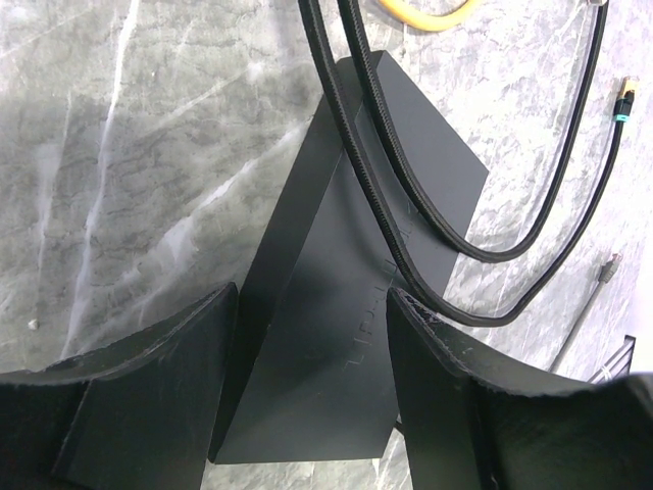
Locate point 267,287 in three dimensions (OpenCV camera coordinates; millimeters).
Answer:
(-21, 15, 148)

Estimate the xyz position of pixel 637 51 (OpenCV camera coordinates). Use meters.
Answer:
(0.321, -0.202, 0.407)

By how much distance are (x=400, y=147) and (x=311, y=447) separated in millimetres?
127

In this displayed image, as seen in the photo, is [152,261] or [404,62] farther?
[404,62]

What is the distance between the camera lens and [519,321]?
34.2cm

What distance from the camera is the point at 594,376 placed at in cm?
55.9

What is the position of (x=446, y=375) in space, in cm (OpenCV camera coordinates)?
(2.3, 2.4, 7.5)

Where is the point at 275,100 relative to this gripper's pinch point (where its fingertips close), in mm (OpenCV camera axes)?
(-13, -73, 1)

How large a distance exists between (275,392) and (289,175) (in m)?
0.08

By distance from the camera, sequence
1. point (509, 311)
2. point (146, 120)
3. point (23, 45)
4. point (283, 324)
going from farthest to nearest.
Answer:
point (509, 311)
point (283, 324)
point (146, 120)
point (23, 45)

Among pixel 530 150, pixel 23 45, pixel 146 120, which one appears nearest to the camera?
pixel 23 45

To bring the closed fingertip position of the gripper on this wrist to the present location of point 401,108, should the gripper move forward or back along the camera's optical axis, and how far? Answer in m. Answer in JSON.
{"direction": "forward", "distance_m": 0.019}

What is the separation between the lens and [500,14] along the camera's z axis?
235mm

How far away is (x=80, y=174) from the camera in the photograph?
0.11m

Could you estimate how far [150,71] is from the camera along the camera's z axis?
0.396ft

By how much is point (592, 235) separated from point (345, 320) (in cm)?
38.6

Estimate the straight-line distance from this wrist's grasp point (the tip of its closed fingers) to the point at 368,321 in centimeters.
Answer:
3.6

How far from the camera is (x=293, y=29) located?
14.9cm

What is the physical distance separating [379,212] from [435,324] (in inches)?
2.42

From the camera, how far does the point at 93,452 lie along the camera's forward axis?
0.06 metres

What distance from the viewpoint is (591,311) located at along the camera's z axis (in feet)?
1.59

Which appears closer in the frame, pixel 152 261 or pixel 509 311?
pixel 152 261

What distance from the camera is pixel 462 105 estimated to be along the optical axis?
0.746 ft

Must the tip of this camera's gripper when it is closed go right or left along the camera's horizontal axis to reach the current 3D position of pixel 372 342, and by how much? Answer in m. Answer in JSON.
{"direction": "right", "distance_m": 0.027}

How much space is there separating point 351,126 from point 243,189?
0.150 feet

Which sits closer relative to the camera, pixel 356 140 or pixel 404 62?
pixel 356 140

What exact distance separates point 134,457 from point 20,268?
0.07 metres
